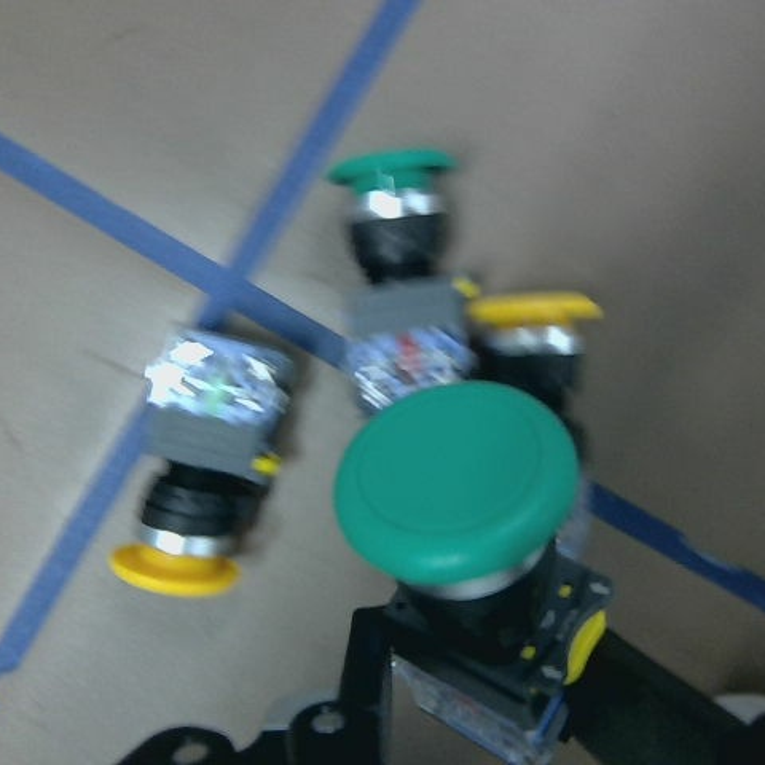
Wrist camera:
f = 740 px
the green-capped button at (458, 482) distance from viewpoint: 11.5 cm.
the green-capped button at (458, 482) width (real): 3.9 cm.
